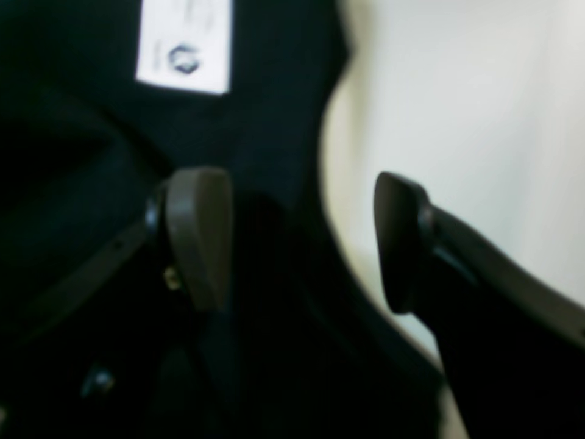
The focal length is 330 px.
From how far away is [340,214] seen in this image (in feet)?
0.487

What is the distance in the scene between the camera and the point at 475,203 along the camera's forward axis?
16.3cm

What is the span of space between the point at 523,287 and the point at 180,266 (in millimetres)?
75

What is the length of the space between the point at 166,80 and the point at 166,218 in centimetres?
7.9

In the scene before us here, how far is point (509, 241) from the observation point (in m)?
0.164

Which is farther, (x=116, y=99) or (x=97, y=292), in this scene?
(x=116, y=99)

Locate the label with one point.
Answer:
(186, 46)

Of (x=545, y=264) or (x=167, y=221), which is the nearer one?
(x=167, y=221)

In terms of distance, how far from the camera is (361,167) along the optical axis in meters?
0.157

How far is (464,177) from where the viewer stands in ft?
0.537

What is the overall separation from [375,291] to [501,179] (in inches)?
3.60

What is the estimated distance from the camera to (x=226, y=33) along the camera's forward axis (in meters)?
0.138

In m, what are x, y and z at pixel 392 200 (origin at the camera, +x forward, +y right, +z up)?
(0.095, 0.029, 0.006)

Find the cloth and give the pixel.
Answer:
[32, 183]

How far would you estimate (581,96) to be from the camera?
0.178 metres

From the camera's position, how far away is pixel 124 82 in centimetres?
13.4

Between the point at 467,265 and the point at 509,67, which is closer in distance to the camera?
the point at 467,265

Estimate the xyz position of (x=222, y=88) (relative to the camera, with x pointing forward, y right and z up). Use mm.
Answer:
(137, -28, 53)
